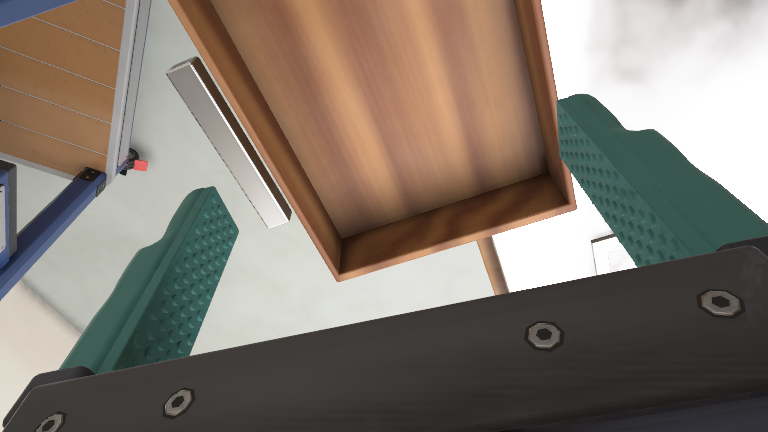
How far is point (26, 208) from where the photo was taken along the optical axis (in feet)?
4.419

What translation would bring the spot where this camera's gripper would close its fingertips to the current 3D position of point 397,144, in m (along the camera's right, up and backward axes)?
(0.010, 0.037, -0.182)

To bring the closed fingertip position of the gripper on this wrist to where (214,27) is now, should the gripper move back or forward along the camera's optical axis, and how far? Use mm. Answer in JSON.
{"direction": "forward", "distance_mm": 119}

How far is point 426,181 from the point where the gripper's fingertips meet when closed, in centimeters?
20.3

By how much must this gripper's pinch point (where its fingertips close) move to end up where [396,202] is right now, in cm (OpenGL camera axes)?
(1.0, -0.4, -21.0)

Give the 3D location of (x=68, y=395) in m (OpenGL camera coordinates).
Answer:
(-0.049, -0.028, -0.072)

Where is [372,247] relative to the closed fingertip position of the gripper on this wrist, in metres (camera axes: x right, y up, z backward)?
(-0.009, -0.039, -0.204)

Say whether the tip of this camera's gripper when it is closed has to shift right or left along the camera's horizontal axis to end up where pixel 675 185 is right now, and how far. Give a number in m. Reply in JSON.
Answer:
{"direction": "right", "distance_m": 0.058}

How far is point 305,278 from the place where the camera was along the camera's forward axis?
59.91 inches

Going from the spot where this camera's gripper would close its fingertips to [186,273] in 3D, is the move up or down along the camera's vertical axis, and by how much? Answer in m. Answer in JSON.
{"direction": "down", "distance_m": 0.030}

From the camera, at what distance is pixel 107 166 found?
3.595ft

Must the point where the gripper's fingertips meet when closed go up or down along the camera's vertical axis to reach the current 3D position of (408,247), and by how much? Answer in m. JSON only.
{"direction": "down", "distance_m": 0.038}

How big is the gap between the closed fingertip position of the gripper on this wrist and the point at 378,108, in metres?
0.176

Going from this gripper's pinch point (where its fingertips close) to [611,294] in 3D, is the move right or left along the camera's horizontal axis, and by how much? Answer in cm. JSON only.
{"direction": "right", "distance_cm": 3.0}

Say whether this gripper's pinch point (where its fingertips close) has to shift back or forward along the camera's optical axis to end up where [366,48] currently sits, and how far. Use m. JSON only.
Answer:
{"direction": "forward", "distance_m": 0.143}

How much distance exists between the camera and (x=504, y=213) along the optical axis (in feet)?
1.083

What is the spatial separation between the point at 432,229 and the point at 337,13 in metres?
0.161

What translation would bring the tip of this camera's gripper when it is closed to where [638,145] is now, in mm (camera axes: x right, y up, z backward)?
(59, 1, 45)

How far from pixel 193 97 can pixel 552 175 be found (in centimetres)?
24.8

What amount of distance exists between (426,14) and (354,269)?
0.180m
